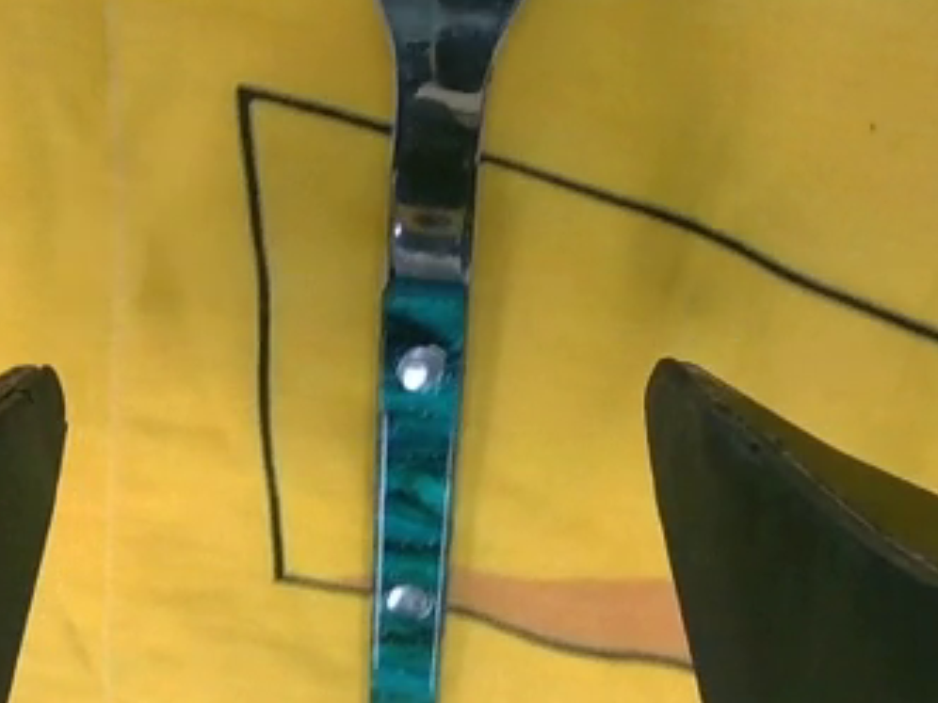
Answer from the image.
Along the tool axis, the yellow cloth placemat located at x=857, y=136 sits beyond the tool tip by 0.021 m.
Relative to the gripper, the yellow cloth placemat is on the right.
